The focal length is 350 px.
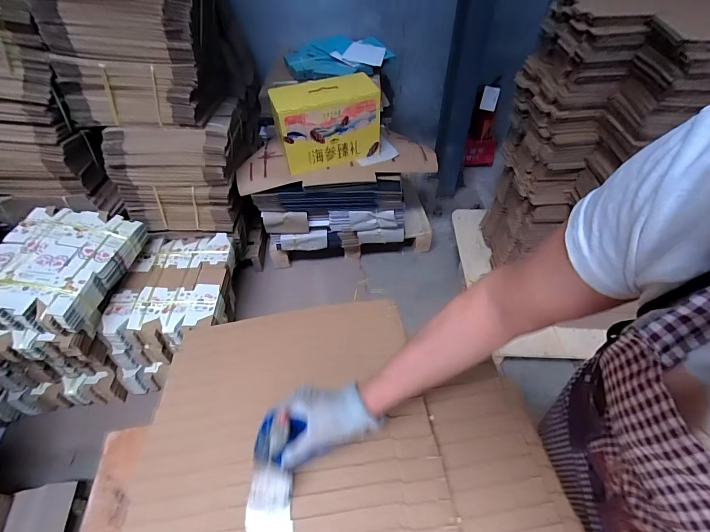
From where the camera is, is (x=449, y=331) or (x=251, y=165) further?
(x=251, y=165)

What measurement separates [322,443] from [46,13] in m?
1.420

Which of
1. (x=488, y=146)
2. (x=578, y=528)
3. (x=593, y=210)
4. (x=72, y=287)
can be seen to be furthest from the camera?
(x=488, y=146)

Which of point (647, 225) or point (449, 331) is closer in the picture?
point (647, 225)

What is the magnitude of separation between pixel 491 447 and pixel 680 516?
32.3 centimetres

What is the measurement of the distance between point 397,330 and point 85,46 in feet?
4.241

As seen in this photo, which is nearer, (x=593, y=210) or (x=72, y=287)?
(x=593, y=210)

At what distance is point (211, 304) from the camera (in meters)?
1.299

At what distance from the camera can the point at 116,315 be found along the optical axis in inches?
50.50

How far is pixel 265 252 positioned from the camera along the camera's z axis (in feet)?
5.799

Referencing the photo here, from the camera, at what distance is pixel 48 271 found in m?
1.151

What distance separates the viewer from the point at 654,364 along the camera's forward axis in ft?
0.691

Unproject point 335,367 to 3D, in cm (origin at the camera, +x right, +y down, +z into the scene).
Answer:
(-3.4, 18.0, 62.5)

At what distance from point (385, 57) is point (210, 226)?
1.221 metres

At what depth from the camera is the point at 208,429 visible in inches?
21.76

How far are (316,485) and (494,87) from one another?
2.383 meters

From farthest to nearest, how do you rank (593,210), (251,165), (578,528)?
1. (251,165)
2. (578,528)
3. (593,210)

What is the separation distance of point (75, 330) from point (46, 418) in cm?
58.0

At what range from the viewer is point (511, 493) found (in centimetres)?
47.8

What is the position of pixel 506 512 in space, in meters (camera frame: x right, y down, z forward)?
(0.198, 0.323, 0.462)

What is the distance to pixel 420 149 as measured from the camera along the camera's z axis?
62.58 inches

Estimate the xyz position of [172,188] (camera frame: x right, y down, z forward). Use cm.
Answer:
(-72.5, -30.7, 140.1)

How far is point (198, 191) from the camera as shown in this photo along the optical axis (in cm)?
141.5
